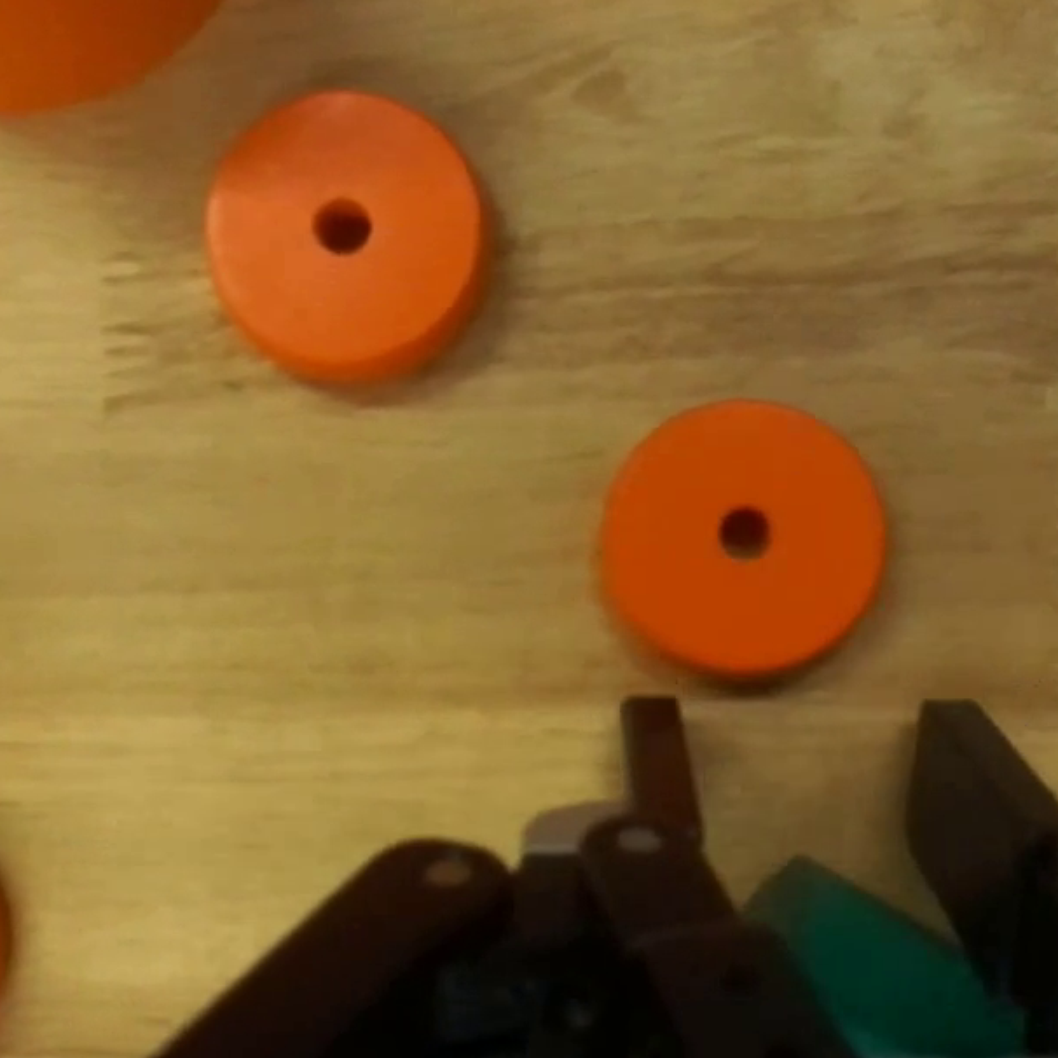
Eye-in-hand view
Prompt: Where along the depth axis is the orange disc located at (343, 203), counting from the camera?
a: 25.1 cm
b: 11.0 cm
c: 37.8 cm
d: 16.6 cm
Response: d

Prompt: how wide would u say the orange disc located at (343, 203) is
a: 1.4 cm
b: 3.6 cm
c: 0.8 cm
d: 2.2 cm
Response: b

